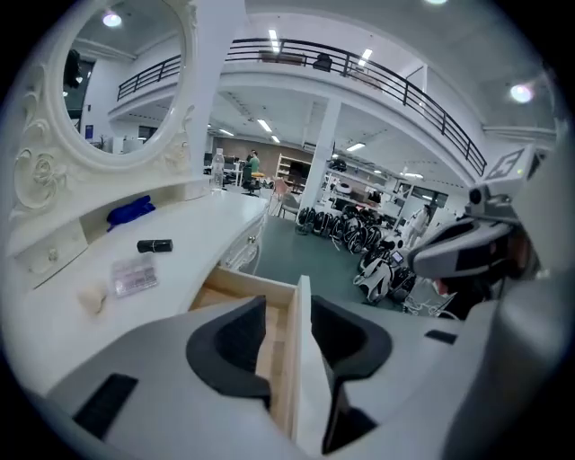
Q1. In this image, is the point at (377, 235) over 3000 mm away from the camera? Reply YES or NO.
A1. NO

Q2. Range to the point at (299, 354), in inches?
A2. Approx. 6.4 in

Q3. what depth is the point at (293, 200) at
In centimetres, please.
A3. Approx. 283.9 cm

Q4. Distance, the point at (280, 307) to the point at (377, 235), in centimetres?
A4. Approx. 272.2 cm

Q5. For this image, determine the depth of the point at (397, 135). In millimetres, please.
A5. Approx. 2272 mm

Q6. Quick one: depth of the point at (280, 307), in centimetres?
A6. Approx. 33.4 cm

